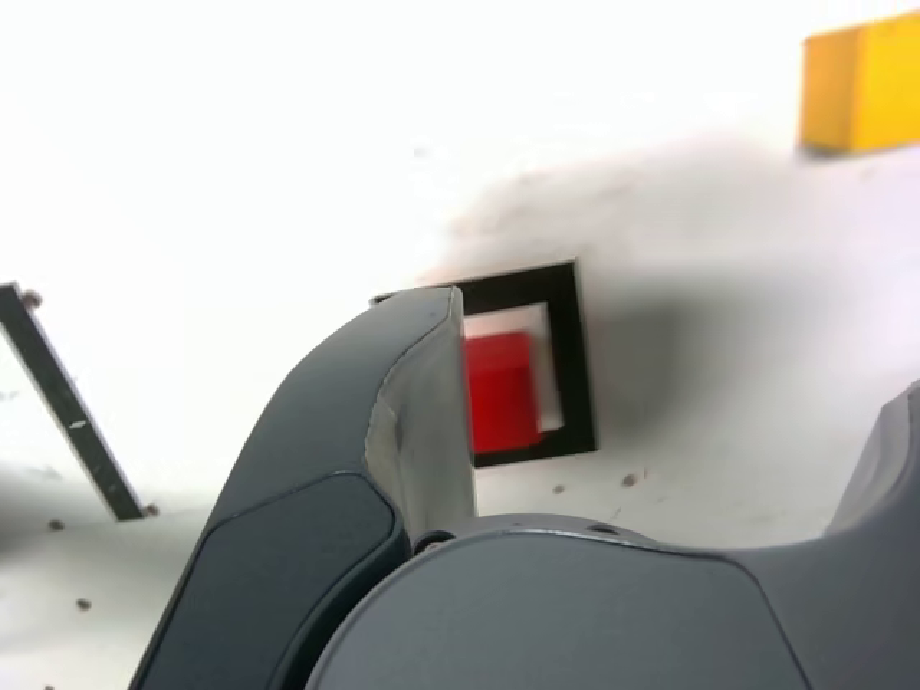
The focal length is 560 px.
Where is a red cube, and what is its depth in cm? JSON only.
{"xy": [499, 393], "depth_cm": 23.7}
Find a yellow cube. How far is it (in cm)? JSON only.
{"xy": [860, 91], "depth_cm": 18.9}
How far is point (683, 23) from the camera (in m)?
0.21
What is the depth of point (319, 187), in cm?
24.8
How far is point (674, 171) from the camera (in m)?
0.24
